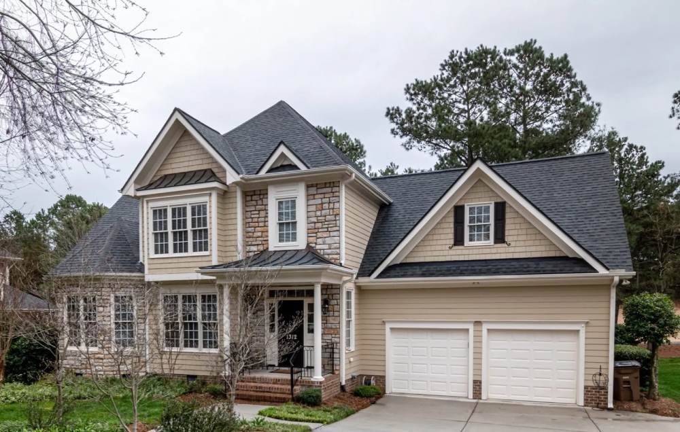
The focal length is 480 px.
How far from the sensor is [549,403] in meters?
11.8

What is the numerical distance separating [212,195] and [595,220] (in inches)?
408

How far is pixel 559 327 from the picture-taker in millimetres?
11766

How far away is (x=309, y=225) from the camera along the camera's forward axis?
13086 mm

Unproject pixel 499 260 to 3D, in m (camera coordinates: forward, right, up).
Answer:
(12.74, 4.20, -1.17)

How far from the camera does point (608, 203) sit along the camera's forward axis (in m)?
13.2

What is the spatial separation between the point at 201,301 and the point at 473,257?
7789 millimetres

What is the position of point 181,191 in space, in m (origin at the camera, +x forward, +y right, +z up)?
(13.64, -4.48, 0.68)

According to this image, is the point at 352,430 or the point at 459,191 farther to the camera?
the point at 459,191

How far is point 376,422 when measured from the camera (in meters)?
10.0

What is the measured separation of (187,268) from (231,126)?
1018 inches

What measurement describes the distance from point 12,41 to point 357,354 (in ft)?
35.7

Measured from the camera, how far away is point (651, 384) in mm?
12094

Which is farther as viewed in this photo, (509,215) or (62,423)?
(509,215)

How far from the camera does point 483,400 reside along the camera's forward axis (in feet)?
40.3

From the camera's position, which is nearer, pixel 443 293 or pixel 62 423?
pixel 62 423

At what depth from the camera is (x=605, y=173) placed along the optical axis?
14008mm

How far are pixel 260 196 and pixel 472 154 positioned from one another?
15.6m

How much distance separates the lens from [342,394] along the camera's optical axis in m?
12.4

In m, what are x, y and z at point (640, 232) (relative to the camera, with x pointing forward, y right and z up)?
(26.14, 16.26, -0.90)

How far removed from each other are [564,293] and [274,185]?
797 centimetres
